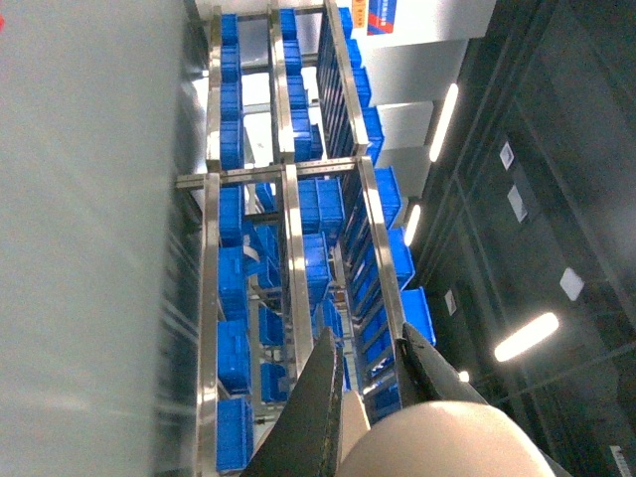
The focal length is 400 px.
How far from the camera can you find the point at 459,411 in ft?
0.228

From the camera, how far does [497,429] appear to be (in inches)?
2.62

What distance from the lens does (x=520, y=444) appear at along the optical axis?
0.063m

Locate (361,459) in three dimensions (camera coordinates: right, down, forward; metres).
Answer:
(0.005, 0.035, 0.065)

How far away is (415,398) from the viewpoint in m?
0.079

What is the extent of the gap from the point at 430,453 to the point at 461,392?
0.013 metres

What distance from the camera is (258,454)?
61 mm

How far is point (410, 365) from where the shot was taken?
0.081 metres

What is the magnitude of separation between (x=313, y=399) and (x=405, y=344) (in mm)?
26

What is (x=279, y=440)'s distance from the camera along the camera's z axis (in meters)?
0.063

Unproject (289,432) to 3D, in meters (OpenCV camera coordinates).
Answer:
(-0.006, 0.030, 0.064)

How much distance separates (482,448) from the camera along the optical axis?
6.1 cm

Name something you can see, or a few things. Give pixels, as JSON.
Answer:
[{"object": "tray", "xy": [234, 356]}]
